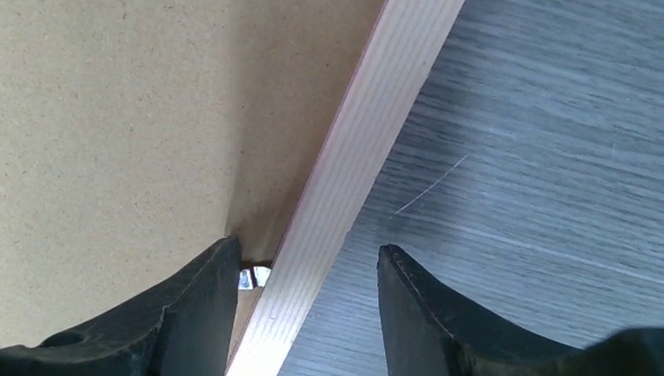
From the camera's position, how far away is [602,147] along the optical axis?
0.460 ft

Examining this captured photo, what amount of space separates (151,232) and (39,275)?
48mm

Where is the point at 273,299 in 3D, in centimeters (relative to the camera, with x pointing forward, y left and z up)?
(14.4, 1.7, -3.3)

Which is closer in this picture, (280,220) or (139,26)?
(139,26)

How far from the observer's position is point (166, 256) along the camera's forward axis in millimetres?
158

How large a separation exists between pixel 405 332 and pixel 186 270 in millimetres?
52

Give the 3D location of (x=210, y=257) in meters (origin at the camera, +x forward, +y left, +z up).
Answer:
(0.123, 0.031, -0.018)

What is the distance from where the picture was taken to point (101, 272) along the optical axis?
0.162 m

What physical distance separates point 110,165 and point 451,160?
10.1cm

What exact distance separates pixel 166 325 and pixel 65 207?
92mm

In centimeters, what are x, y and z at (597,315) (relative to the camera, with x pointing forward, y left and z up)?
(16.6, -8.9, -4.3)

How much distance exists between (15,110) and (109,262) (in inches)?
2.16

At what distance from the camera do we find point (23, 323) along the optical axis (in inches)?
6.92

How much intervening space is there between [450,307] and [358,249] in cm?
6.8

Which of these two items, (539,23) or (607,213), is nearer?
(539,23)

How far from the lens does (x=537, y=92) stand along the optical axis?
0.134 meters

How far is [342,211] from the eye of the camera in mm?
131

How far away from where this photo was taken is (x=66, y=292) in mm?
167

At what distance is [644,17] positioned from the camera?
4.91 inches

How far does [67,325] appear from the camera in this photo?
0.571 feet

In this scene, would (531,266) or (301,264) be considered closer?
(301,264)
